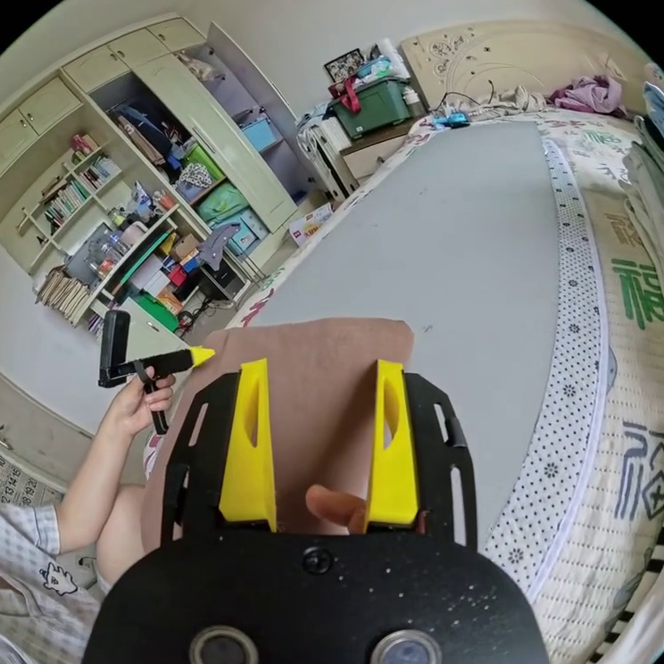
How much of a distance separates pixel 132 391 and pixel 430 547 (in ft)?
1.389

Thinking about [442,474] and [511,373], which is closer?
[442,474]

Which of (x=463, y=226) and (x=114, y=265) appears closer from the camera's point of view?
(x=463, y=226)

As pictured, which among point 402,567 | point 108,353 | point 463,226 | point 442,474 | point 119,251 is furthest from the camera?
point 119,251

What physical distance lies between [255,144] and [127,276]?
185.3 centimetres

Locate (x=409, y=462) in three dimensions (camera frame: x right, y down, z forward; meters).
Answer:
(0.024, 0.039, 0.068)

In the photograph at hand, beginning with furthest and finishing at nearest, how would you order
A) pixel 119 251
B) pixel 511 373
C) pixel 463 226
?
1. pixel 119 251
2. pixel 463 226
3. pixel 511 373

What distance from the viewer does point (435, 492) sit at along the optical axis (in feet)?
0.193

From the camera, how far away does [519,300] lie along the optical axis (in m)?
0.246

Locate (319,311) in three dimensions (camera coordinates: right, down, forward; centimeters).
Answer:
(-2.0, -3.6, 42.9)

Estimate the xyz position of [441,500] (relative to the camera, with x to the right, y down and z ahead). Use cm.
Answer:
(3.2, 4.6, 5.7)

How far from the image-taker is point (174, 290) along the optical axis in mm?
2264

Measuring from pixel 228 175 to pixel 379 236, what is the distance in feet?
7.564

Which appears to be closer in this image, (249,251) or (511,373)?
(511,373)

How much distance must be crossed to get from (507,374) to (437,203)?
0.433 m

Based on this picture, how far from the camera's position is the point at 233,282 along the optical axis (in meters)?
2.196

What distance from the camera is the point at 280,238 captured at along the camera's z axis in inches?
102.47

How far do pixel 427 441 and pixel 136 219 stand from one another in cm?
273.7

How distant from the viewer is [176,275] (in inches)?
87.58

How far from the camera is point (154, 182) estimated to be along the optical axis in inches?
66.71

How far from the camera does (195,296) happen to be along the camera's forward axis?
2.531 m

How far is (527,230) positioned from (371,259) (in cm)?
27.4

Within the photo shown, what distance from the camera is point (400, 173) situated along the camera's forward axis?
76.8cm
